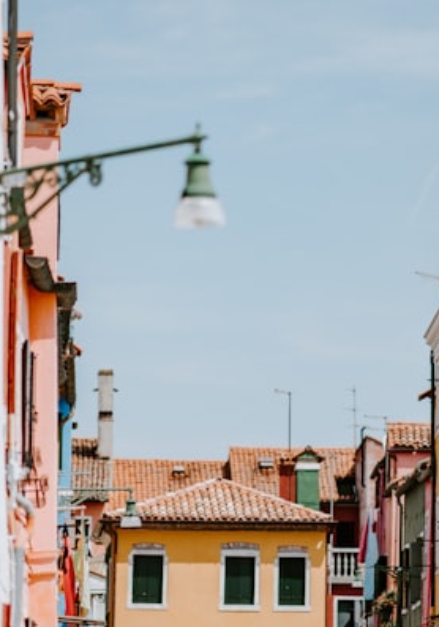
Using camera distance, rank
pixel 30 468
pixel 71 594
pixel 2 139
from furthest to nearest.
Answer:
pixel 71 594 > pixel 30 468 > pixel 2 139

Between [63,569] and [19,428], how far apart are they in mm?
21318

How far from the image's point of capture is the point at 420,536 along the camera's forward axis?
54.7 metres

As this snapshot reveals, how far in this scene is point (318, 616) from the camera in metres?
61.2

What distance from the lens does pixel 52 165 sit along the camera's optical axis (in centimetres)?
1311

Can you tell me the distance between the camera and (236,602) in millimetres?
61370

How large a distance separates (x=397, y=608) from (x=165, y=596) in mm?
6398

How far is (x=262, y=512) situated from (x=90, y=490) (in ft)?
67.1

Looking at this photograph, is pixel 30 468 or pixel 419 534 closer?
pixel 30 468

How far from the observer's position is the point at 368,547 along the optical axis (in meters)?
75.7

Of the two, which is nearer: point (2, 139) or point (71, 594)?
point (2, 139)

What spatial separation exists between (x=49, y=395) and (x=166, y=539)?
1470 inches

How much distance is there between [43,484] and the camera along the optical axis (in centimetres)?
2435

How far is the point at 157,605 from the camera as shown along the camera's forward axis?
61319 millimetres

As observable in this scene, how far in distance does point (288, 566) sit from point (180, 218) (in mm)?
49967

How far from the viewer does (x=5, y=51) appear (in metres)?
20.0

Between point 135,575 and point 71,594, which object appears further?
point 135,575

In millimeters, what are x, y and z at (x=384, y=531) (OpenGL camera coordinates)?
(5200, -6869, -70028)

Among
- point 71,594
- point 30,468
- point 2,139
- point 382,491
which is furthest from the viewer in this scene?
point 382,491

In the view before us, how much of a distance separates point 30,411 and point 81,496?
21928mm

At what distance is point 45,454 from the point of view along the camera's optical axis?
24.6 m

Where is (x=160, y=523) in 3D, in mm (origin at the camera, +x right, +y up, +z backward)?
(-1621, -5752, -60976)

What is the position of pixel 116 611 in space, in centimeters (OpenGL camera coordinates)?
(-284, -820, -6122)
